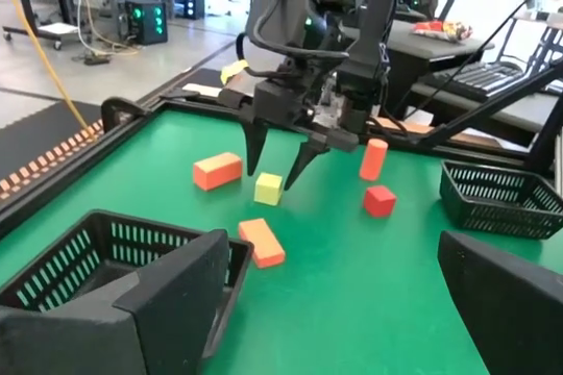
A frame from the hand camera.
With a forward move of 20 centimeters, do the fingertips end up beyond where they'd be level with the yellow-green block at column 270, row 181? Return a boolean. False
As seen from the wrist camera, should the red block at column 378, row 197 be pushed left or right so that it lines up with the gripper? left
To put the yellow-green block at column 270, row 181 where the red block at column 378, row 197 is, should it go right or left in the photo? right
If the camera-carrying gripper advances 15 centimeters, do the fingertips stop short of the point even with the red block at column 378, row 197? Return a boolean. True
